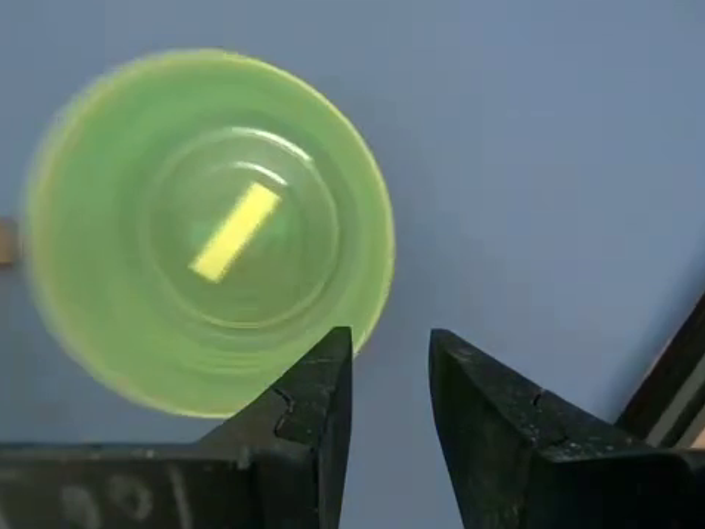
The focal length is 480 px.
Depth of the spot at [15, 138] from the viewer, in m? 0.200 m.
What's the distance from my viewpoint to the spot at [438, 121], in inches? 7.9 in.
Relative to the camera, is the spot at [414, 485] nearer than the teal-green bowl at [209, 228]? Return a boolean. False
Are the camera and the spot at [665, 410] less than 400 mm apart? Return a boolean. True
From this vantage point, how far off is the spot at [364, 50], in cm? 19.7 cm.
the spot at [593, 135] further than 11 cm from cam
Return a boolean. True
